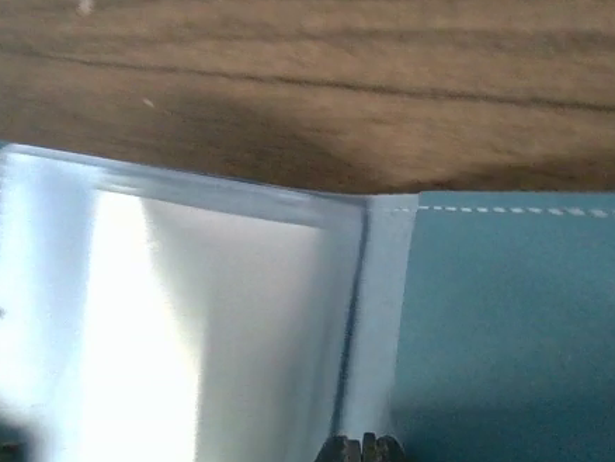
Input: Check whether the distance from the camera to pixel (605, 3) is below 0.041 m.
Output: nope
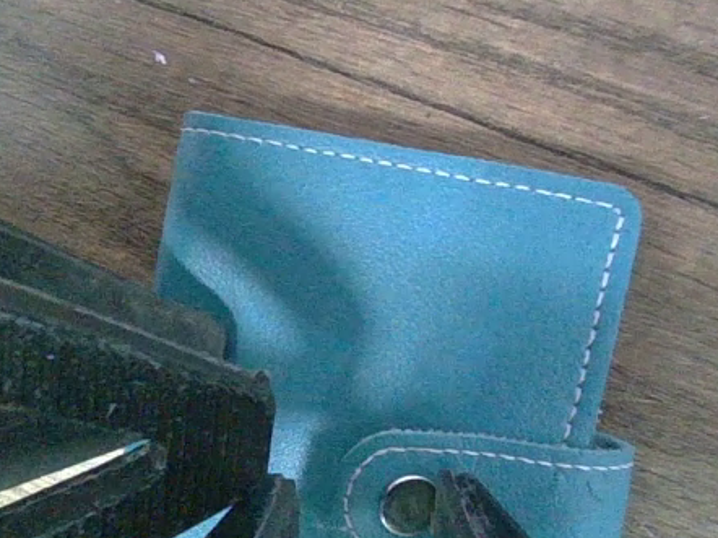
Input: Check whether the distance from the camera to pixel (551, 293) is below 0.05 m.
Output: nope
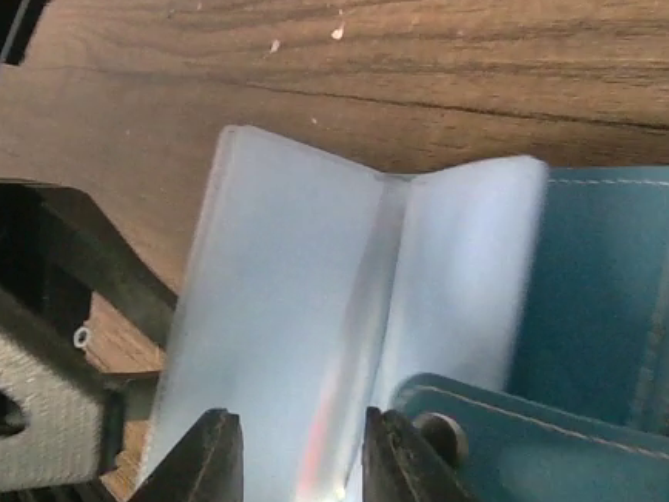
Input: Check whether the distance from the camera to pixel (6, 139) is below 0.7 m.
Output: yep
